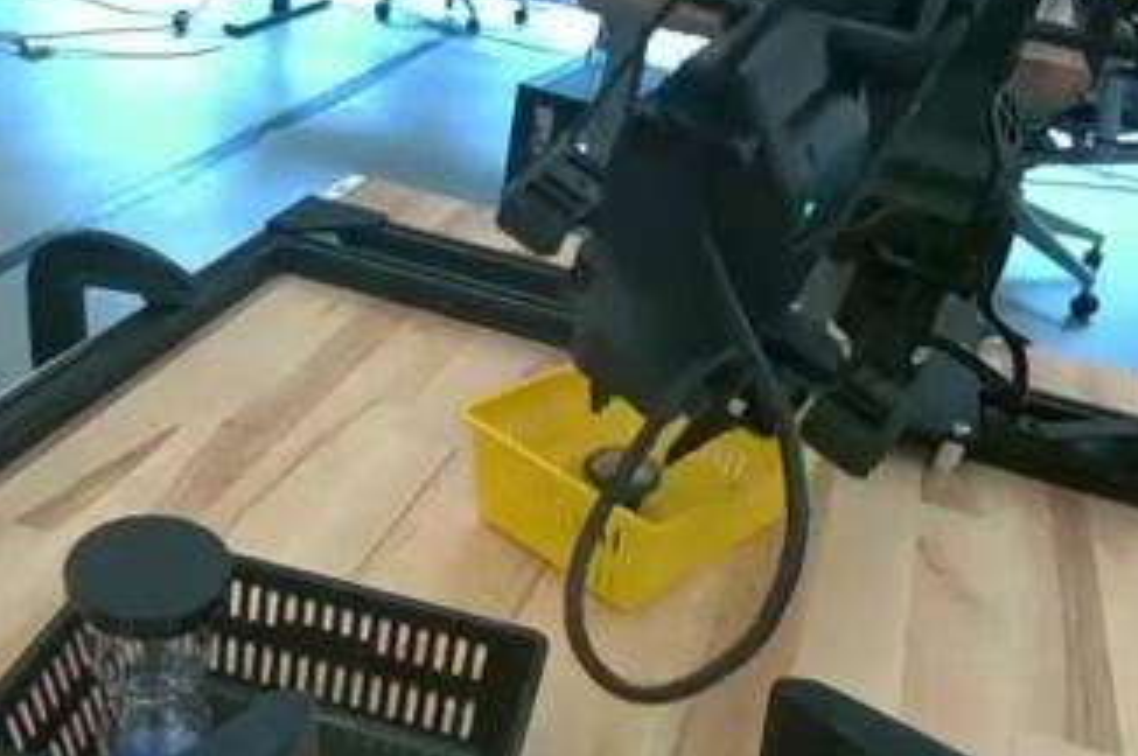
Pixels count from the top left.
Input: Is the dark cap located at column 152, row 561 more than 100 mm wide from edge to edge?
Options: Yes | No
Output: No
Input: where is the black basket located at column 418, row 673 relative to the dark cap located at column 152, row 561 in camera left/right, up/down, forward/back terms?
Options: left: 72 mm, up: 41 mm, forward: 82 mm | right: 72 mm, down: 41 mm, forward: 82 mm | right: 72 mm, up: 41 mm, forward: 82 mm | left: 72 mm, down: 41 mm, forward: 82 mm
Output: right: 72 mm, down: 41 mm, forward: 82 mm
